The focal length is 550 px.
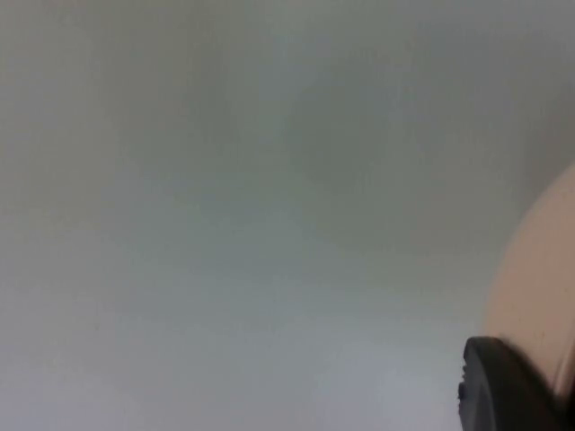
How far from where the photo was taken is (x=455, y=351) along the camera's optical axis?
25.4 cm

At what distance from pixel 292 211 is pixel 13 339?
0.14 meters

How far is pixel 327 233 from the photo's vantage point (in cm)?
24.6

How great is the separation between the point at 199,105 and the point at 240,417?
0.14 m

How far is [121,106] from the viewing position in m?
0.24

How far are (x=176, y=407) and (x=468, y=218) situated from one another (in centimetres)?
15.6

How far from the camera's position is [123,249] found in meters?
0.24

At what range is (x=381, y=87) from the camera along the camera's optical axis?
243 millimetres

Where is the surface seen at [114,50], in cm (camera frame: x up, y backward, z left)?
(7.4, -23.7, 7.5)

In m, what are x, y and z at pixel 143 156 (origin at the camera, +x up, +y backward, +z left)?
(0.030, -0.240, 0.064)

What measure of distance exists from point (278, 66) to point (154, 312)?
121 mm

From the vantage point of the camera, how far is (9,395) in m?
0.25

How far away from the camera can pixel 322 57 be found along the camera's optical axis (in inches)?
9.48

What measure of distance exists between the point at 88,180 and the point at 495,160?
179 mm

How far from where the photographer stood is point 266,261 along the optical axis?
9.71 inches

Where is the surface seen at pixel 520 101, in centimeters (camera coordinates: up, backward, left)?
(5.5, -24.6, -10.2)

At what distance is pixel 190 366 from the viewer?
249 mm

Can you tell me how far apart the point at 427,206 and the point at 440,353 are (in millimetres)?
68
